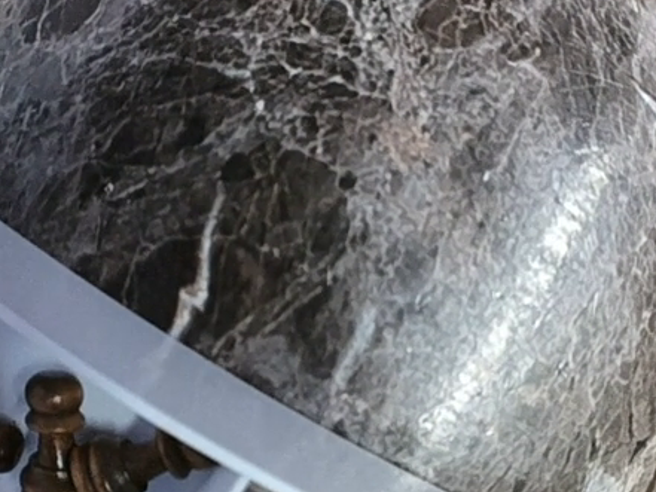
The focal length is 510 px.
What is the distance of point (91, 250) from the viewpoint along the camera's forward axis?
9.1 cm

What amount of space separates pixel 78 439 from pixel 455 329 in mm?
78

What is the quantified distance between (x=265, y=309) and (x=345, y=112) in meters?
0.04

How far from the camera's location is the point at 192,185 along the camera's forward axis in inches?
3.66

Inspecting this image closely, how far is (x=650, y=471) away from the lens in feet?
0.34

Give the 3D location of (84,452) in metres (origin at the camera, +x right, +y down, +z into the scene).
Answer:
(-0.045, 0.039, 0.082)

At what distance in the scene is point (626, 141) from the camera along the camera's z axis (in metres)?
0.10

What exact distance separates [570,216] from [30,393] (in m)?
0.11

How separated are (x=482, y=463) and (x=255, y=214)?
0.229 feet

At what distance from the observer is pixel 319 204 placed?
9.5 cm

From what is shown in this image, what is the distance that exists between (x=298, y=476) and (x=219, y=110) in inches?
2.64

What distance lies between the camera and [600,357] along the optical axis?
10.1 centimetres

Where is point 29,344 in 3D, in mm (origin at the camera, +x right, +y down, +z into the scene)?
(-58, 19, 87)

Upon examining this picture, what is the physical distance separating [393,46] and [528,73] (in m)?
0.03

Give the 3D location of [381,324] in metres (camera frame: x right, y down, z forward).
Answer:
(0.010, 0.015, 0.096)

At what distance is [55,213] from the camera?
0.297 ft

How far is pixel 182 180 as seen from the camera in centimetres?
9.3

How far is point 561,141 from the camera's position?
0.324 ft
